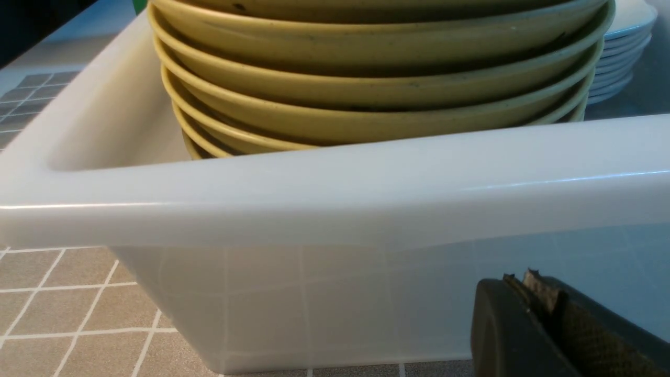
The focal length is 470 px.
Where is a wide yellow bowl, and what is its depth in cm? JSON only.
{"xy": [384, 50], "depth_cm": 14.5}
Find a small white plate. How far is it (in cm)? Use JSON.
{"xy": [638, 17], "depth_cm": 35.1}
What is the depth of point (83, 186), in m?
0.14
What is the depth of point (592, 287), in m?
0.19
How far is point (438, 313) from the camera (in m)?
0.20
